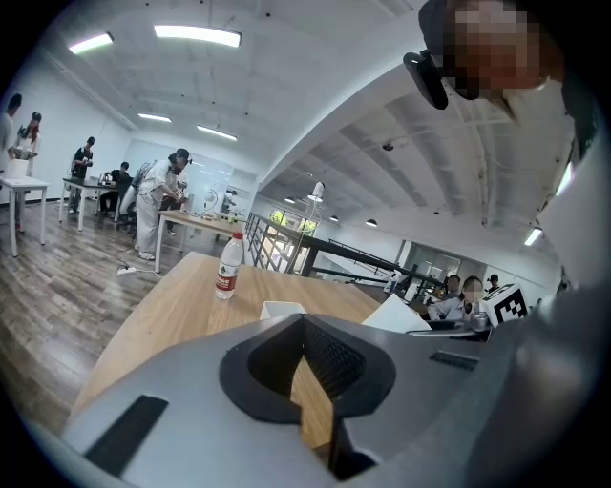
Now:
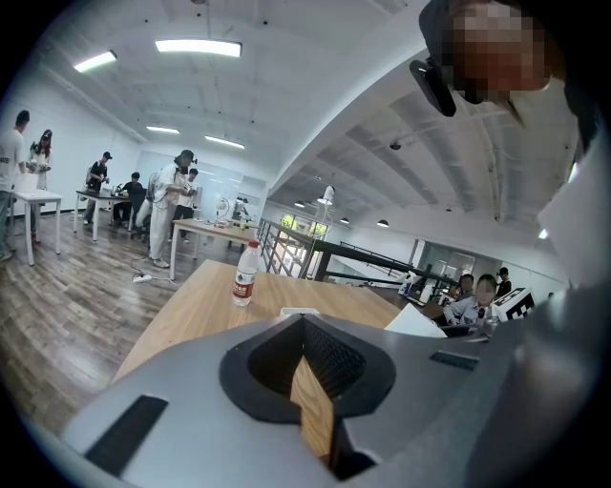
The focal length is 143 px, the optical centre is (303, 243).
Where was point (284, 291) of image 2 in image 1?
[268, 285]
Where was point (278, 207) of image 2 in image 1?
[268, 202]
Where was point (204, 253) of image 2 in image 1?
[191, 246]
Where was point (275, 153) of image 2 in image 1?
[267, 147]
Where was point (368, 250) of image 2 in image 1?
[355, 248]
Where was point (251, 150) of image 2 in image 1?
[243, 142]
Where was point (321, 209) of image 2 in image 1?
[310, 205]
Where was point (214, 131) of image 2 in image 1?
[207, 121]
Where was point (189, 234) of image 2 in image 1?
[176, 226]
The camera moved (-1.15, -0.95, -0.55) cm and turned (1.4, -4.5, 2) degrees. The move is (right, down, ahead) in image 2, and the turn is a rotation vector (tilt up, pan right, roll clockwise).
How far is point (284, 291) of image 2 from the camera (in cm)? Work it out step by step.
Same point in image 1: (268, 285)
Lens distortion: small
Without the rotation = (268, 285) rotated by (-1.4, 4.5, -2) degrees = (281, 289)
Shift in x = 281 - 284 = -3 px, too small to triangulate
Estimated depth ~ 65.2 cm
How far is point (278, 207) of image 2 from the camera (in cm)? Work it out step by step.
Same point in image 1: (268, 202)
Lens distortion: small
Without the rotation = (268, 202) rotated by (-1.4, 4.5, -2) degrees = (279, 207)
Shift in x = 279 - 278 = 1 px, too small to triangulate
Estimated depth ~ 566.3 cm
